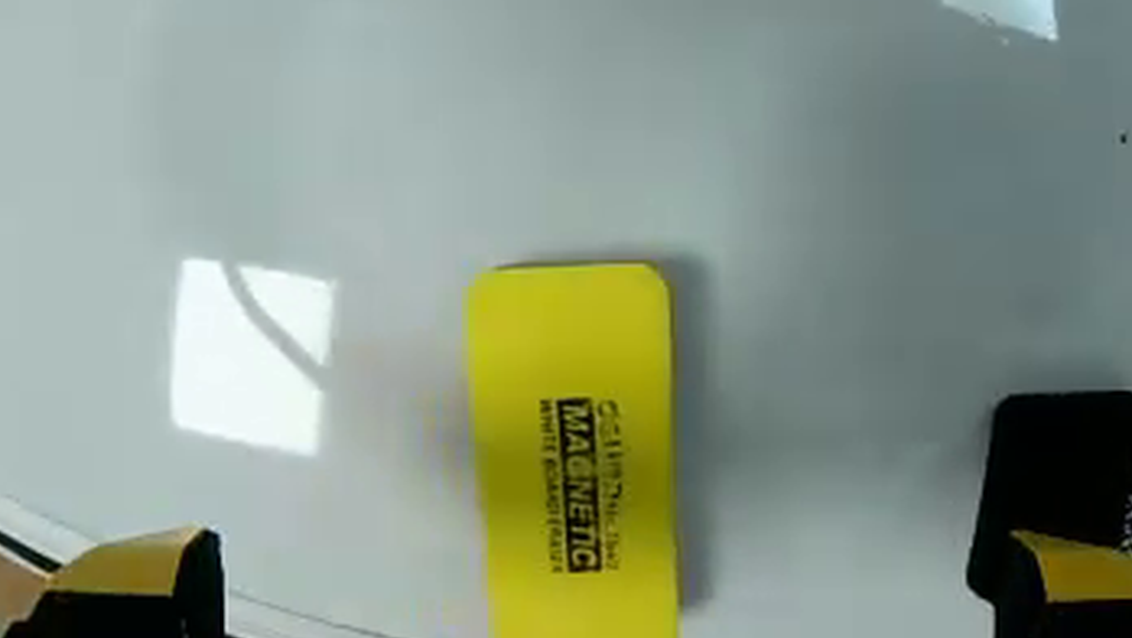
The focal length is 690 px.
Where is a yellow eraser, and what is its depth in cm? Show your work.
Pixel: (567, 340)
Edges: (479, 473), (671, 465)
Span in the image = sqrt((671 - 479)^2 + (473 - 465)^2) = 192 px
Actual span ≈ 4.7 cm
Depth = focal length * actual span / span in the image = 690 * 4.7 / 192 = 16.9 cm
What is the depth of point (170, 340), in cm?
17.8
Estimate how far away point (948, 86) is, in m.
0.198
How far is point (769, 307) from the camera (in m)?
0.191
